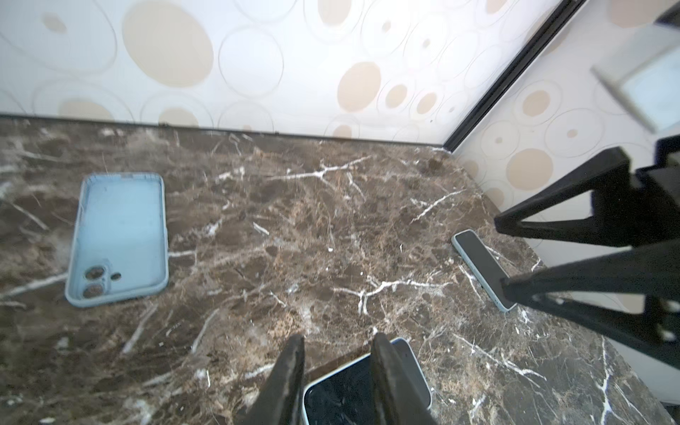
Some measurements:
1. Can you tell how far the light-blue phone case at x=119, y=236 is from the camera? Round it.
About 26 cm.
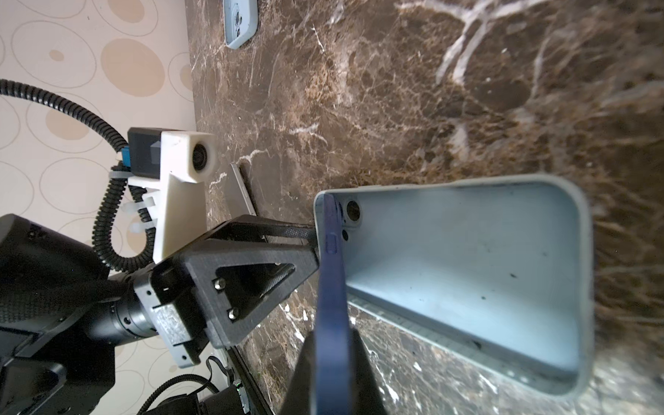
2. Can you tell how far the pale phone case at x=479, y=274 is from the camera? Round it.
About 11 cm.
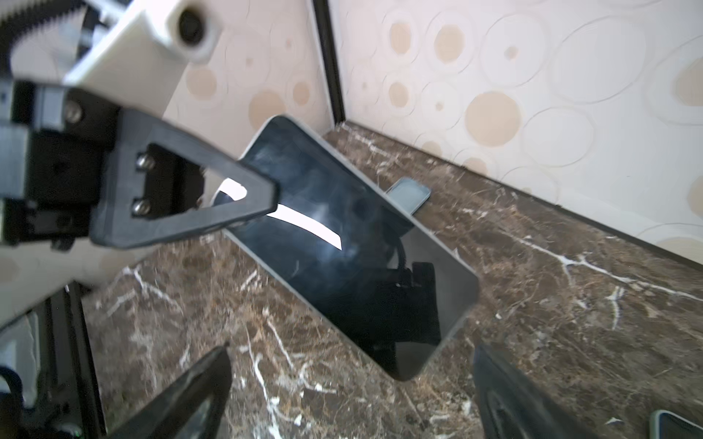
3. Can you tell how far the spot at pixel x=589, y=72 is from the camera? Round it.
About 36 cm.
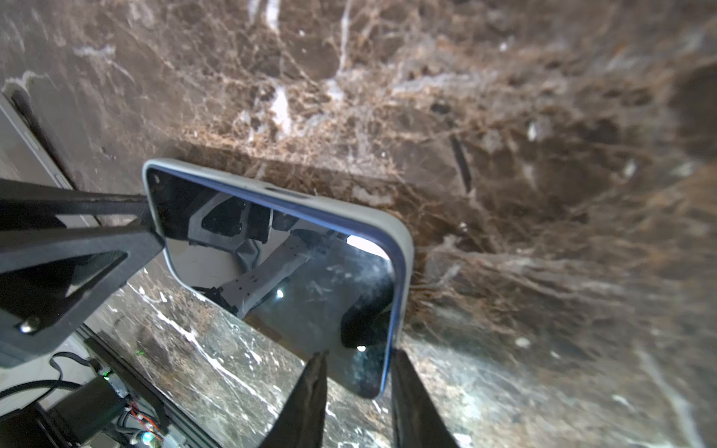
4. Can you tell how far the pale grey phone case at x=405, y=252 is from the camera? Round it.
About 8 cm.
